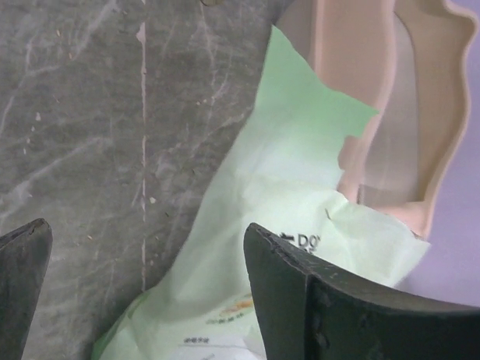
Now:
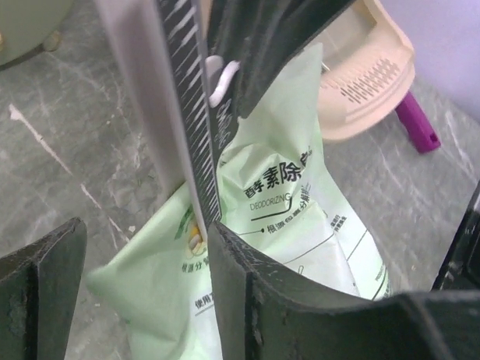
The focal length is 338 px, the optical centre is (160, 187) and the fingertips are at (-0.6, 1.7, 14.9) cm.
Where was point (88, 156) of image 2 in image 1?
[165, 118]
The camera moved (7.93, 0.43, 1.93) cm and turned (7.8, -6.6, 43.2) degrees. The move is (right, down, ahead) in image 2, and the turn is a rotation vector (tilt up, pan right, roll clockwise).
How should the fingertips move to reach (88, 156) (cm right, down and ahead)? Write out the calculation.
Same point in image 1: (165, 118)
Lens distortion: small
Without the rotation = (165, 118) rotated by (-7.8, 6.6, -43.2) degrees = (169, 162)
Shift in x = 169 - 88 = 81 px
Pixels from centre = 169 - 160 = 9 px
Depth = (focal length × move right - pixels from centre × move ahead) / shift = (338 × 7.93 - 9 × 1.93) / 81 = (2680.34 - 17.37) / 81 = 2662.97 / 81 = 32.9 cm
Right of the camera = (x - centre x) × depth / focal length = (88 - 160) × 32.9 / 338 = -7.0 cm
Down from the camera = (y - centre y) × depth / focal length = (156 - 187) × 32.9 / 338 = -3.0 cm
From the fingertips = (right, down, depth) - fingertips = (-7.0, -3.0, 32.9) - (-0.6, 1.7, 14.9) = (-6.4, -4.7, 18.0) cm
Would closing now pinch that exact spot? no
